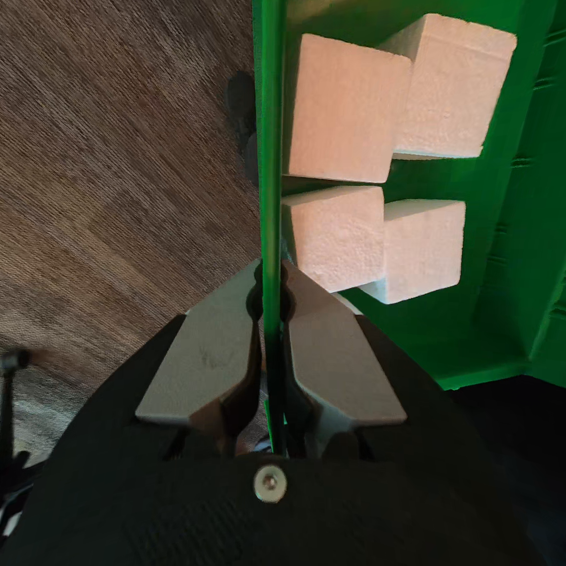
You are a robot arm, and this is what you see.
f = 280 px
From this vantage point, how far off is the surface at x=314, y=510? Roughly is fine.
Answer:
It's 5 cm away.
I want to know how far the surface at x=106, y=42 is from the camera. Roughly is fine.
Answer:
It's roughly 68 cm from the lens.
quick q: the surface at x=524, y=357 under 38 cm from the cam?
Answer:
Yes
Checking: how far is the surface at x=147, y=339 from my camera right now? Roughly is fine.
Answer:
Somewhere near 96 cm.
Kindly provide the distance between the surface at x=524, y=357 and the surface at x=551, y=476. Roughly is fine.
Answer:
I get 10 cm.
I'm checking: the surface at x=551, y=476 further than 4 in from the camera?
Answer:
Yes
